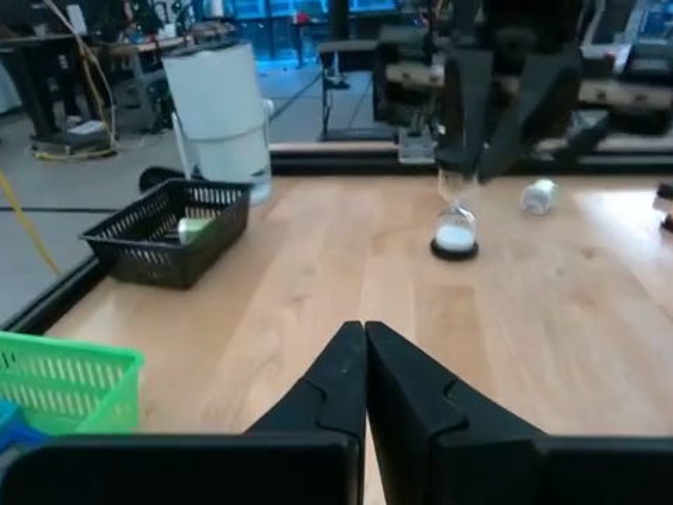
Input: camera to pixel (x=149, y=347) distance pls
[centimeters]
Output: 34.0 cm
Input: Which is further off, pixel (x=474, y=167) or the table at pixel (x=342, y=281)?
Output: The table at pixel (x=342, y=281)
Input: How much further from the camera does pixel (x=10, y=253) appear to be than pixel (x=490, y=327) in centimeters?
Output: 183.3 cm
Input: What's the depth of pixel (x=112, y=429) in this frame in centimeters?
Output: 22.9 cm
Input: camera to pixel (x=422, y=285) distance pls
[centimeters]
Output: 40.2 cm
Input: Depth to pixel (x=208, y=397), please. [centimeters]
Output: 29.4 cm
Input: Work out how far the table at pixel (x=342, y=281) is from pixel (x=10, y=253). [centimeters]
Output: 240.6 cm
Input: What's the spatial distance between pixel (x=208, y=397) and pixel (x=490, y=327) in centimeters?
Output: 21.1 cm
